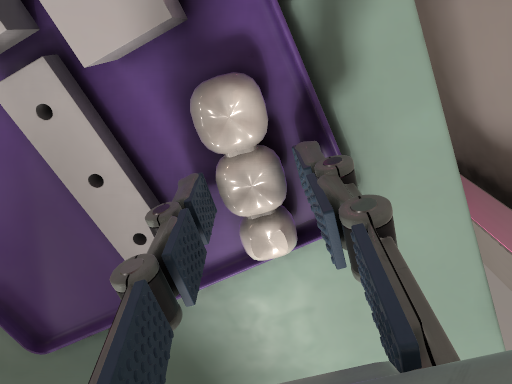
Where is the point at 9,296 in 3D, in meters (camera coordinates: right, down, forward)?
(-0.161, 0.068, 0.233)

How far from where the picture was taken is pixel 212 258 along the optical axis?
0.737 ft

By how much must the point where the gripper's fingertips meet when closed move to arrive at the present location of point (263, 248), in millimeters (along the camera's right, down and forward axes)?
(5, 29, 25)

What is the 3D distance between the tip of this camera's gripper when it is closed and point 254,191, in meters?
0.013

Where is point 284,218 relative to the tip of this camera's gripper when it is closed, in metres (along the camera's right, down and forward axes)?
(0.016, 0.012, 0.021)

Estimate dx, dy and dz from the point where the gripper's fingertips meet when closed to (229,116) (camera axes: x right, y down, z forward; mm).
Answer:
(-11, -38, -3)

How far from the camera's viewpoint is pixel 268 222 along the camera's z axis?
0.623 feet

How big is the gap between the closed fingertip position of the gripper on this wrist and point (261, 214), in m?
0.024

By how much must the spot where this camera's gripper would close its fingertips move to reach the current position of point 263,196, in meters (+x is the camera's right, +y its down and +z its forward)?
(0.005, 0.000, 0.012)

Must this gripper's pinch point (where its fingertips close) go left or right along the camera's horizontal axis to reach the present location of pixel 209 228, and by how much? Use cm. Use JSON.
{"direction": "left", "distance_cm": 2.1}

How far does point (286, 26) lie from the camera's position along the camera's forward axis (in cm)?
16.1

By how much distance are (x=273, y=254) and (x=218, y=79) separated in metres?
0.096

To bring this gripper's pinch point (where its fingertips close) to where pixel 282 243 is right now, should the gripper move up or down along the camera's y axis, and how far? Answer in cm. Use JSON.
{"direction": "down", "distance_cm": 2.5}

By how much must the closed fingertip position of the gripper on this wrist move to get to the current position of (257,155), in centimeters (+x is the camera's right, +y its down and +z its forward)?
(0.2, -2.0, 0.5)

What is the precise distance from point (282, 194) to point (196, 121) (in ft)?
0.185

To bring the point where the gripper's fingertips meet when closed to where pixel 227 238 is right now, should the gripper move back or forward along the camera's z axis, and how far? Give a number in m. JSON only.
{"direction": "forward", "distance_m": 0.048}

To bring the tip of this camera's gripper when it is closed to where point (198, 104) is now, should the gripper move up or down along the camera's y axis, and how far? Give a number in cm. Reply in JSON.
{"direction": "up", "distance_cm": 4.2}

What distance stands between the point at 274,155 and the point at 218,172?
0.029 meters

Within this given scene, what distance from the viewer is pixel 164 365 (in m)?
0.105

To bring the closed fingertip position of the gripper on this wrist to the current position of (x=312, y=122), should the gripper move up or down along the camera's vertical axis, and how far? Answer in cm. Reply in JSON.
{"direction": "up", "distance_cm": 3.9}
